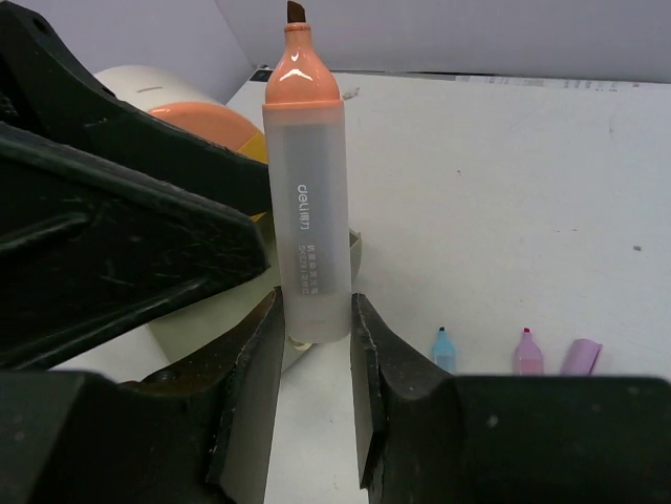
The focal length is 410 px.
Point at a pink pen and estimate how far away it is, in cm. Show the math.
Position in the image: (527, 357)
Edge pixels: (514, 352), (540, 350)
Apparent size = √((540 − 514)² + (352 − 350)²) = 26 px
Physical size ≈ 2.2 cm
Depth = focal length × physical size / apparent size = 410 × 2.2 / 26 = 34.7 cm
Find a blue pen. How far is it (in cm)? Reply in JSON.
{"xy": [444, 352], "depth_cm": 38.7}
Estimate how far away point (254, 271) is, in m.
0.09
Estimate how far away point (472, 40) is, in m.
0.58
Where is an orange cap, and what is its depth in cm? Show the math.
Position in the image: (301, 83)
Edge pixels: (300, 22), (303, 107)
Apparent size = √((303 − 300)² + (107 − 22)²) = 85 px
Physical size ≈ 2.2 cm
Depth = focal length × physical size / apparent size = 410 × 2.2 / 85 = 10.6 cm
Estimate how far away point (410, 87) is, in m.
0.64
